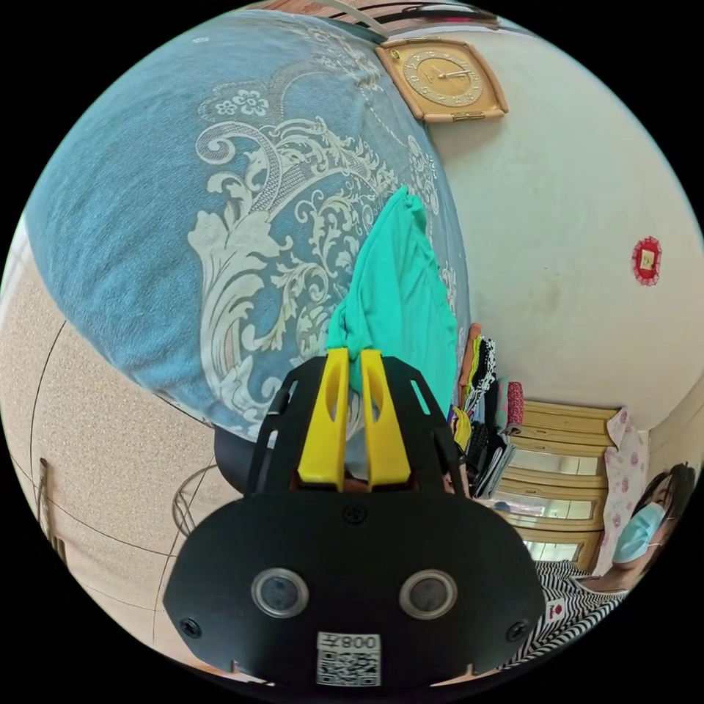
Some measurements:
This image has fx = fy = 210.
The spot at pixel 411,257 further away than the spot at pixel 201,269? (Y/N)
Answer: Y
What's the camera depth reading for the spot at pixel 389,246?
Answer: 31 cm
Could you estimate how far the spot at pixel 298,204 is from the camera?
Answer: 19 cm
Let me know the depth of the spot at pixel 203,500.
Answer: 71 cm
